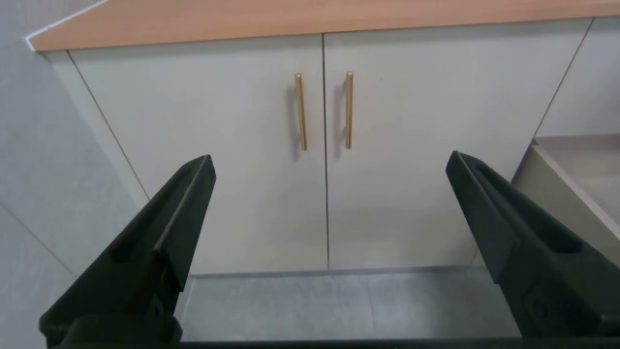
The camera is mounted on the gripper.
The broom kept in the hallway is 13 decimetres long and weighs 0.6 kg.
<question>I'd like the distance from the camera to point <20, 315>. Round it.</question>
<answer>That's 0.44 m.</answer>
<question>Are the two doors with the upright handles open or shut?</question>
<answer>Shut</answer>
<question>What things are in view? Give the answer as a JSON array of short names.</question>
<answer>["white cabinet doors", "brass-coloured handles", "wooden countertop", "grey floor", "open drawer", "black gripper fingers"]</answer>
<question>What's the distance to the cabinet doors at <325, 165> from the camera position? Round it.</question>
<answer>Estimated at 0.66 m.</answer>
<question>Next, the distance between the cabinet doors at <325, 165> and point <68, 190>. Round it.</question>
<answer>Approximately 0.47 m.</answer>
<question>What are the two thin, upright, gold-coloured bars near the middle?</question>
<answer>Door handles</answer>
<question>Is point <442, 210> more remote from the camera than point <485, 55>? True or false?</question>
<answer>True.</answer>
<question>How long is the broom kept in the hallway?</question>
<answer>13 decimetres</answer>
